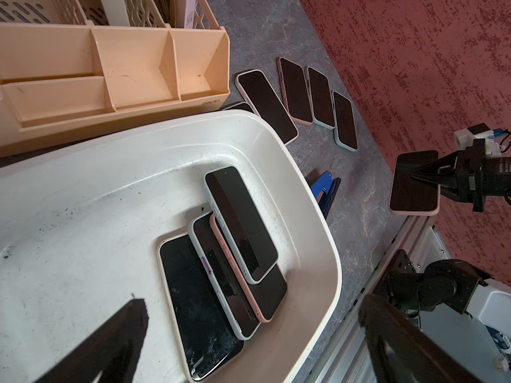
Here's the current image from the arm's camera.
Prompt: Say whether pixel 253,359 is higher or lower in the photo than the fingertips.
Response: lower

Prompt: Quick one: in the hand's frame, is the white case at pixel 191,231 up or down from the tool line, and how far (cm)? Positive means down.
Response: 8.5

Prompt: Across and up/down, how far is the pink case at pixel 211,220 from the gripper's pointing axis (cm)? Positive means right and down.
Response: [-5.6, 8.5]

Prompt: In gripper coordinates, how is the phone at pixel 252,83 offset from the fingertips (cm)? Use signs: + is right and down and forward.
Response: [-0.6, -4.7, 40.7]

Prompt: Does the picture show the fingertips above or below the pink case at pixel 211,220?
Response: below

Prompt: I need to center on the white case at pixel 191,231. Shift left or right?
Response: left

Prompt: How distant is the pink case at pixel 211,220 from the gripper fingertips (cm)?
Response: 20.1

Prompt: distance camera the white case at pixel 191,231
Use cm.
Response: 27.1

